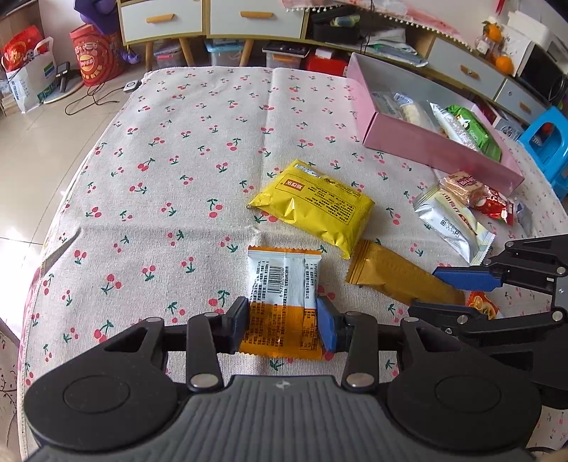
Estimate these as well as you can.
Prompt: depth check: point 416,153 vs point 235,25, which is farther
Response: point 235,25

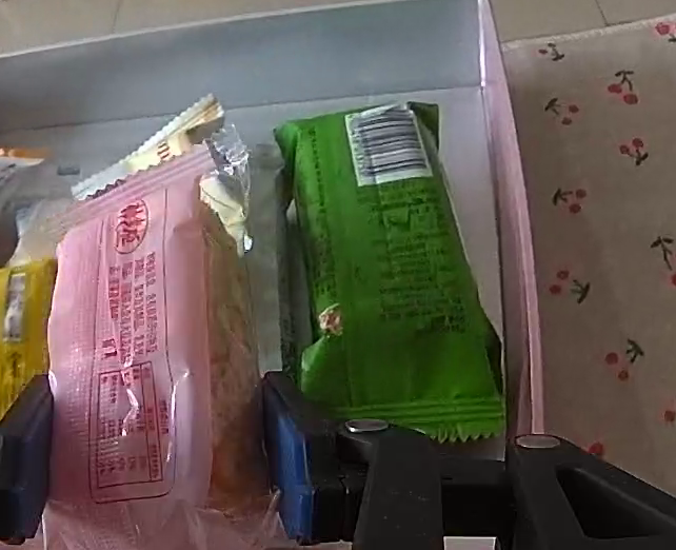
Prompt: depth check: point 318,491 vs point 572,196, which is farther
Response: point 572,196

